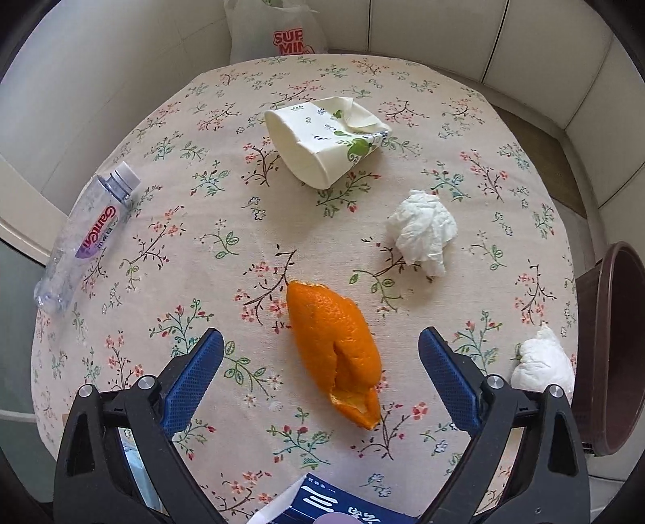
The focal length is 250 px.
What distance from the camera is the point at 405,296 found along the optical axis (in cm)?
15.2

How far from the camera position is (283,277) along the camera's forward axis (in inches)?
6.34

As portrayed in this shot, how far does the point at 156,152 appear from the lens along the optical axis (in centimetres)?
22.3

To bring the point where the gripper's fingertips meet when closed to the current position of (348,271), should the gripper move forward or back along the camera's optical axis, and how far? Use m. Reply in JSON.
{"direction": "forward", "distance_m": 0.031}

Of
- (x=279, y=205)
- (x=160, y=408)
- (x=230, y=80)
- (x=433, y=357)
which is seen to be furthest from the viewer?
(x=230, y=80)

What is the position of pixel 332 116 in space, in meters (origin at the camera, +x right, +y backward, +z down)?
(0.008, -0.184, -0.124)

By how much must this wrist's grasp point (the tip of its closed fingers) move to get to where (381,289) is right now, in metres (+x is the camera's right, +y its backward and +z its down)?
(0.036, -0.025, -0.020)

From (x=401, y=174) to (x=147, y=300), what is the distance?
22.7 centimetres

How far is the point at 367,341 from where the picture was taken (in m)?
0.12

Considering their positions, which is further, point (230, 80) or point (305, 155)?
point (230, 80)

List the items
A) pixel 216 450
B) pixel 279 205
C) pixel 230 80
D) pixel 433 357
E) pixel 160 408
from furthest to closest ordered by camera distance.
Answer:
pixel 230 80, pixel 279 205, pixel 216 450, pixel 433 357, pixel 160 408

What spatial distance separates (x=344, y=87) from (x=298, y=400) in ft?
1.01

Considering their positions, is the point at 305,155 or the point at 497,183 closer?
the point at 305,155

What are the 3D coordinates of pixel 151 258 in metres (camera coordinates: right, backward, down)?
(-0.143, -0.172, -0.004)

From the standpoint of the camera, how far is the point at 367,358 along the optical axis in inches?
4.68

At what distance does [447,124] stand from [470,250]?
0.15 meters

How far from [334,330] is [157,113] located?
1.241 feet

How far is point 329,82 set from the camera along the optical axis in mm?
245

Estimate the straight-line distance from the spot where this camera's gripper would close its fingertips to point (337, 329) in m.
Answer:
0.01

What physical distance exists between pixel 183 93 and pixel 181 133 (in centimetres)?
12.6

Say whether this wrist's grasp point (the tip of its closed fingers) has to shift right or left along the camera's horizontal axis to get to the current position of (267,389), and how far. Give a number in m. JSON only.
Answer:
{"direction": "left", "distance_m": 0.035}

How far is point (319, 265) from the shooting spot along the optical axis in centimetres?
16.3

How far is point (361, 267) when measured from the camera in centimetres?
16.1

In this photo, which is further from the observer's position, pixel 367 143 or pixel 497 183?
pixel 497 183

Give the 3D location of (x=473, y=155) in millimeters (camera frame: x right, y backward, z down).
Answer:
(147, -193, -105)

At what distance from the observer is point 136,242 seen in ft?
0.59

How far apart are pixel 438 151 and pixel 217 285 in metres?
0.22
